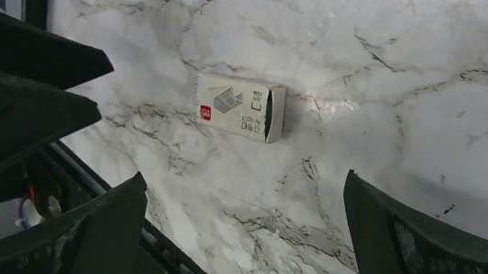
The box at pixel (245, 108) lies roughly 2.4 inches from the fingertips.
